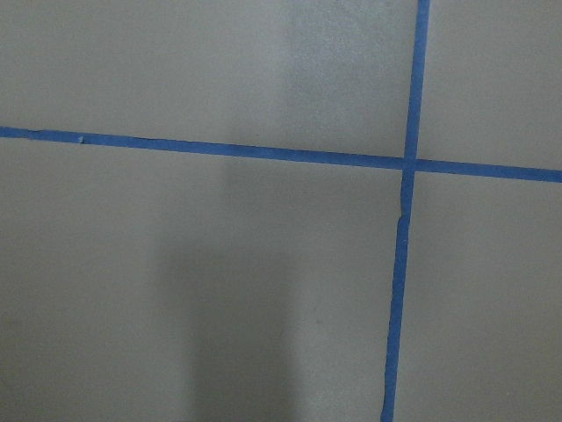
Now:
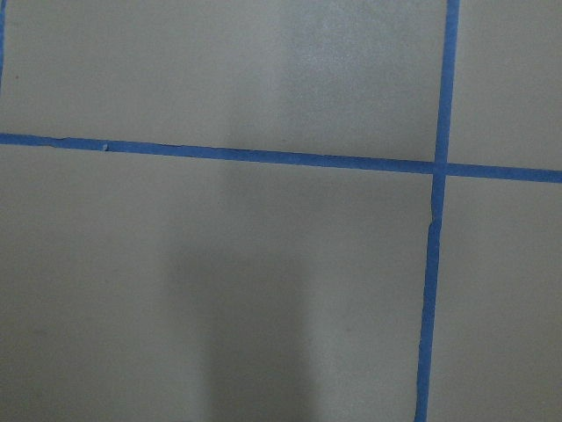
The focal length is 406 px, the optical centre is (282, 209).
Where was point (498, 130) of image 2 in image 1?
[465, 127]
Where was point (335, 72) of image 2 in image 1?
[309, 69]
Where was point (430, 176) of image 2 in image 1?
[400, 171]
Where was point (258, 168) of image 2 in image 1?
[232, 162]
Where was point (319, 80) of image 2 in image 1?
[292, 76]
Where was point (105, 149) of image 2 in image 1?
[81, 141]
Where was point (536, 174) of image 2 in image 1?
[501, 171]
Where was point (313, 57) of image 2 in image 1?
[288, 54]
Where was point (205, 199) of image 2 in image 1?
[180, 192]
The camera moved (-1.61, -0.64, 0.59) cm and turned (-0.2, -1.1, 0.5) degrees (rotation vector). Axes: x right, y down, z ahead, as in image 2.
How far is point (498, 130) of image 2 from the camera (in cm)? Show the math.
In image 1: (465, 127)
Lens distortion: small
Corrected for the turn = (465, 127) rotated by (0.2, 1.1, -0.5) degrees = (474, 123)
Parallax in x = 474 - 498 = -24 px
Pixels from centre = 474 - 282 = 192 px
Depth = (focal length · move right - pixels from centre · move ahead) / parallax = (406 · (-1.61) - 192 · 0.59) / (-24) = (-653.66 - 113.28) / (-24) = -766.94 / (-24) = 32.0 cm
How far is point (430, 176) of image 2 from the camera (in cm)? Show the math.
In image 1: (400, 171)
Lens distortion: small
Corrected for the turn = (400, 171) rotated by (0.2, 1.1, -0.5) degrees = (408, 168)
Parallax in x = 408 - 430 = -22 px
Pixels from centre = 408 - 282 = 126 px
Depth = (focal length · move right - pixels from centre · move ahead) / parallax = (406 · (-1.61) - 126 · 0.59) / (-22) = (-653.66 - 74.34) / (-22) = -728 / (-22) = 33.1 cm
